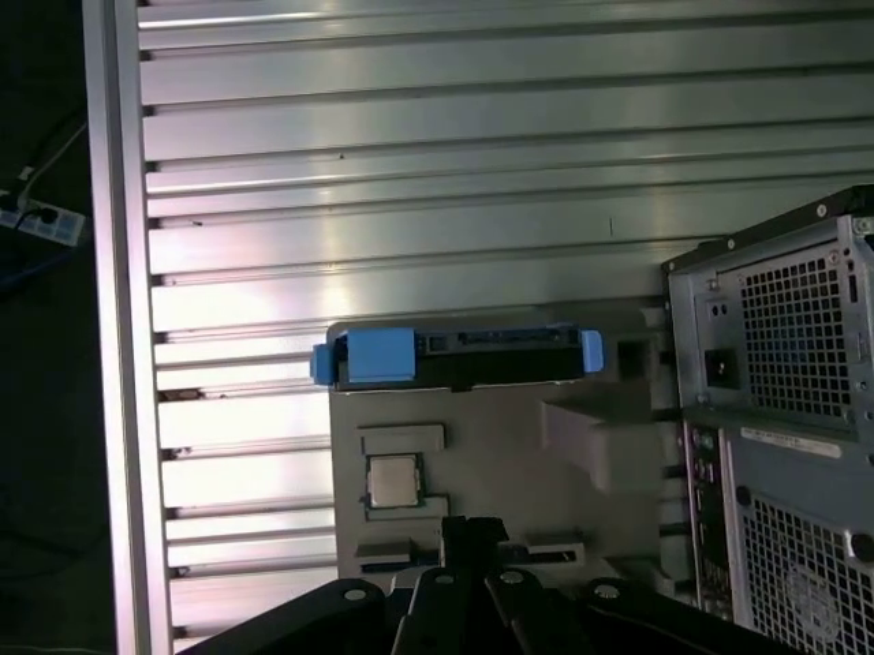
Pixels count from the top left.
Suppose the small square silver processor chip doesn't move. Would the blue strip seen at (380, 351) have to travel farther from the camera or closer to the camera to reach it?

farther

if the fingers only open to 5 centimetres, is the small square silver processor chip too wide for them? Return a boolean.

false

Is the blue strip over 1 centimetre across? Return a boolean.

true

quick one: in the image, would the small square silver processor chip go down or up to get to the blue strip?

up

